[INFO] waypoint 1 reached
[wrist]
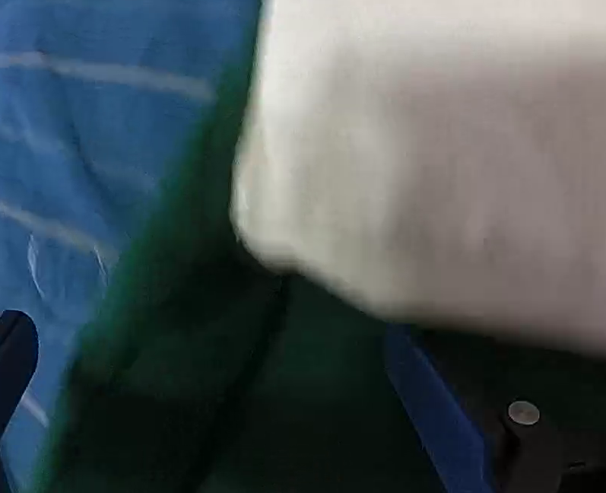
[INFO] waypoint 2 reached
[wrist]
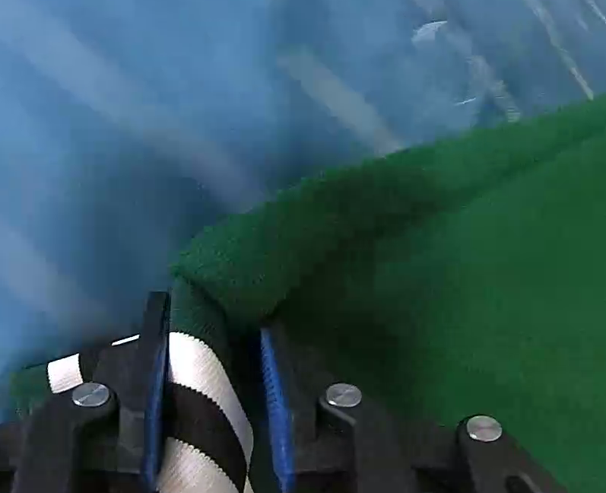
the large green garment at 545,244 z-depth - 0.150 m
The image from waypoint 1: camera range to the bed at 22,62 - 0.176 m
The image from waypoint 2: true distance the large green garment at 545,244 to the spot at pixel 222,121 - 0.117 m
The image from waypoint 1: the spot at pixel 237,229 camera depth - 0.128 m
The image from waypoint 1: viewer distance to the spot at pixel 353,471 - 0.119 m
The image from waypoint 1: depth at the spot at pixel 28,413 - 0.151 m
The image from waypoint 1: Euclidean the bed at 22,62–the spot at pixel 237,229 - 0.144 m
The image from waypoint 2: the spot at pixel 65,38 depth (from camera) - 0.111 m
